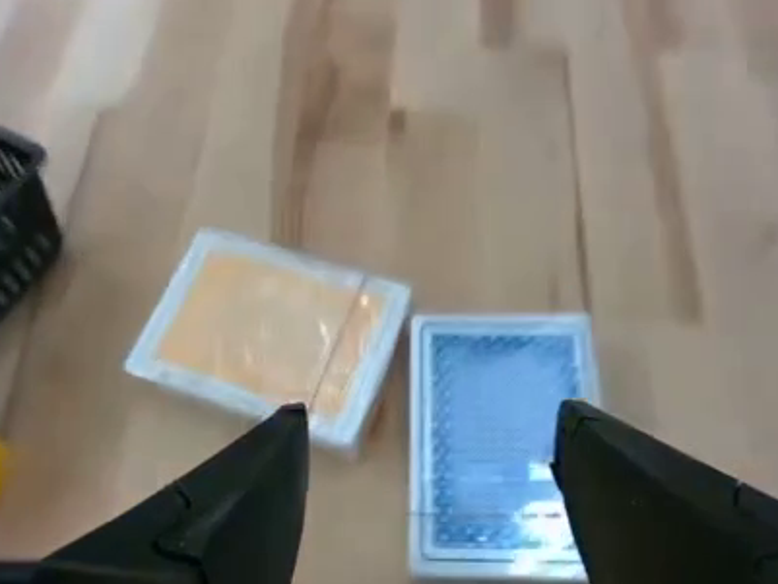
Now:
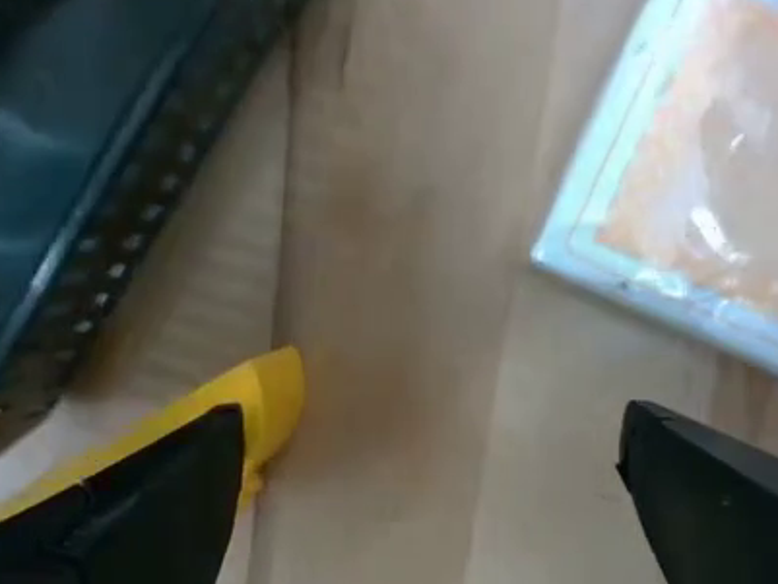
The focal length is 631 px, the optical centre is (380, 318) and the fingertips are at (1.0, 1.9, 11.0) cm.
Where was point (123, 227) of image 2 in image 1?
out of view
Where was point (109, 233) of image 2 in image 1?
out of view
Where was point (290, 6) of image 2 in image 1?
[37, 267]
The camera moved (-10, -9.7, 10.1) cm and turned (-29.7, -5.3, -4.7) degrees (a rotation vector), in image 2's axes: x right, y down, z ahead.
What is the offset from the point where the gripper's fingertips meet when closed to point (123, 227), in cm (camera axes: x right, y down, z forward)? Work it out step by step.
Match in image 1: out of view, so can't triangulate
Depth ≈ 11.0 cm
Right of the camera = (x - centre x) * depth / focal length = (123 - 380) * 11.0 / 631 = -4.5 cm
Down from the camera = (y - centre y) * depth / focal length = (227 - 318) * 11.0 / 631 = -1.6 cm
From the fingertips = (right, down, depth) - fingertips = (-4.5, -1.6, 11.0) - (1.0, 1.9, 11.0) = (-5.5, -3.5, 0.0) cm
Between the fingers? no
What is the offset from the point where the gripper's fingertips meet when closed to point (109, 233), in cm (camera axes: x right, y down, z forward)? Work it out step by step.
Match in image 1: out of view, so can't triangulate
Depth ≈ 10.5 cm
Right of the camera = (x - centre x) * depth / focal length = (109 - 380) * 10.5 / 631 = -4.5 cm
Down from the camera = (y - centre y) * depth / focal length = (233 - 318) * 10.5 / 631 = -1.4 cm
From the fingertips = (right, down, depth) - fingertips = (-4.5, -1.4, 10.5) - (1.0, 1.9, 11.0) = (-5.5, -3.3, -0.5) cm
Between the fingers? no
